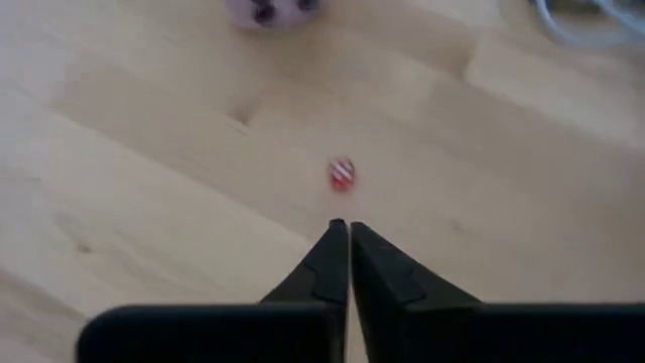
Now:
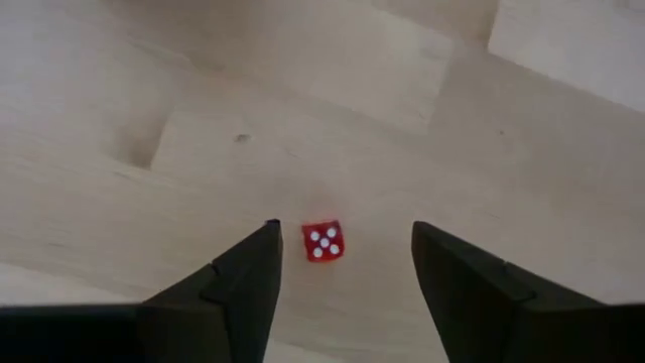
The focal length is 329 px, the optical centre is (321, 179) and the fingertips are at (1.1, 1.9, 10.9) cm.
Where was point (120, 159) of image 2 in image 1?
[232, 118]
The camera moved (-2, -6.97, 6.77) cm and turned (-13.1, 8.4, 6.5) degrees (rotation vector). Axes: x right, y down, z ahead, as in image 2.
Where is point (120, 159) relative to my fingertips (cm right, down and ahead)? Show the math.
In image 1: (232, 118)
Lens distortion: small
With the camera's turn undone = (232, 118) rotated by (13.1, -8.4, -6.5) degrees = (157, 44)
Disparity in y = 44 - 159 = -115 px
Pixels from centre = 44 - 179 = -135 px
Depth = (focal length · move down - pixels from centre · move ahead) / disparity = (329 · (-6.97) - (-135) · 6.77) / (-115) = (-2293.13 - (-913.95)) / (-115) = -1379.18 / (-115) = 12.0 cm
Right of the camera = (x - centre x) · depth / focal length = (120 - 321) · 12.0 / 329 = -7.3 cm
Down from the camera = (y - centre y) · depth / focal length = (159 - 179) · 12.0 / 329 = -0.7 cm
From the fingertips = (right, down, depth) - fingertips = (-7.3, -0.7, 12.0) - (1.1, 1.9, 10.9) = (-8.4, -2.6, 1.1) cm
Would the fingertips close on that exact spot? no
